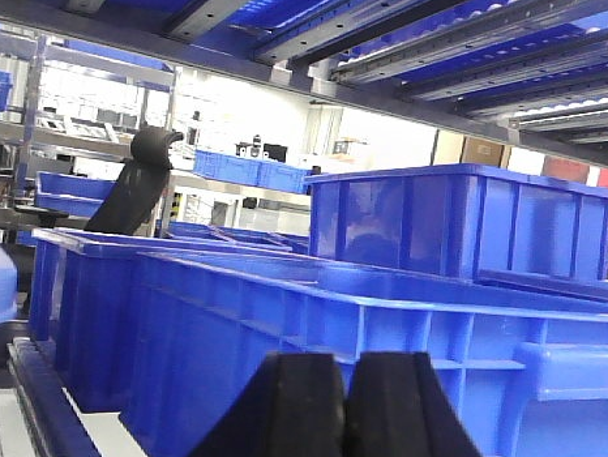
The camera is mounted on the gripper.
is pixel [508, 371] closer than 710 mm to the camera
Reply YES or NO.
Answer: YES.
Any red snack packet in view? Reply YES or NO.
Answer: NO.
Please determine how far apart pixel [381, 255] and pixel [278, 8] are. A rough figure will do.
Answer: The distance separating pixel [381, 255] and pixel [278, 8] is roughly 423 mm.
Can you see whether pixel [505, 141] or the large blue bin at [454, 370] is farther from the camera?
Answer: Seen from the camera, of pixel [505, 141] and the large blue bin at [454, 370] the further one is pixel [505, 141].
